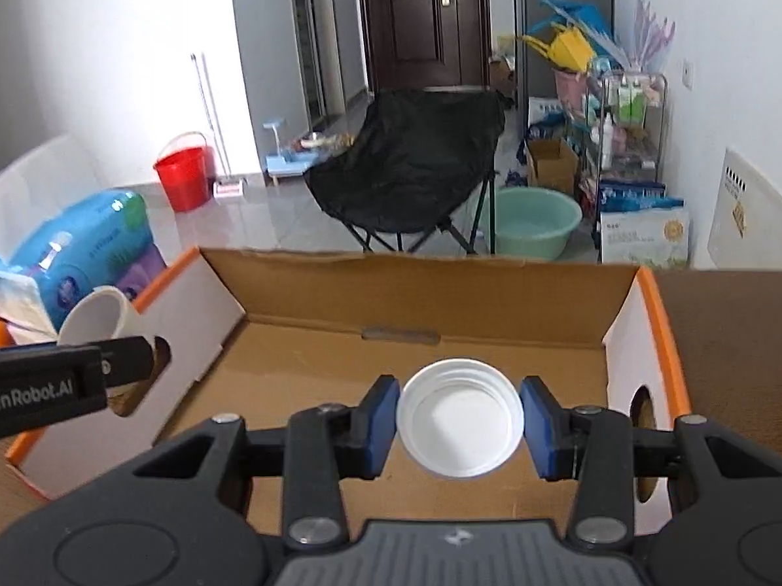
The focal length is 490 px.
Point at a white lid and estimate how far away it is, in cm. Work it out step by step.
Location: (461, 426)
Opposite edges: (460, 358), (460, 479)
Apparent size = 479 - 358 = 121 px
Actual size ≈ 3.5 cm
Depth = focal length * actual size / apparent size = 490 * 3.5 / 121 = 14.2 cm
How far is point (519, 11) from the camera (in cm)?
241.3
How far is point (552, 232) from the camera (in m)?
1.68
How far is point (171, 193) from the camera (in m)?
2.35
